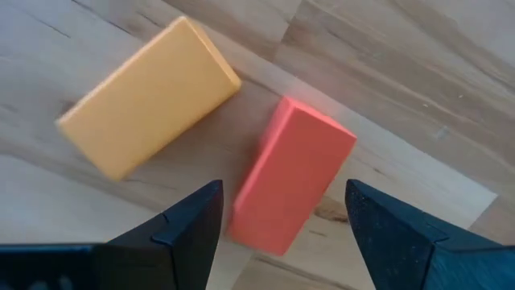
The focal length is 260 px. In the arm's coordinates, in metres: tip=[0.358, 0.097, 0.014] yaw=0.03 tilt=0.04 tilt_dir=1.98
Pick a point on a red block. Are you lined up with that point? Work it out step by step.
Red block: pixel (306, 142)
Going straight down, the gripper lands at: (287, 189)
Offset right in the picture ≈ 0.006 m
Offset up in the picture ≈ 0.023 m
Picture right, in the arm's axes = (cos(yaw), sin(yaw)) = (cos(0.03), sin(0.03)) = (1.000, 0.030)
Picture up, in the arm's axes = (-sin(yaw), cos(yaw)) = (-0.030, 1.000)
Move = offset right × picture right + offset up × picture up = 0.006 × (1.000, 0.030) + 0.023 × (-0.030, 1.000) = (0.005, 0.023) m
Goal = tip + move = (0.358, 0.097) + (0.005, 0.023) = (0.363, 0.120) m
Distance to move = √(0.005² + 0.023²) = 0.024 m
Lined up (within 0.02 m)? 0.024 ≥ 0.02, so no
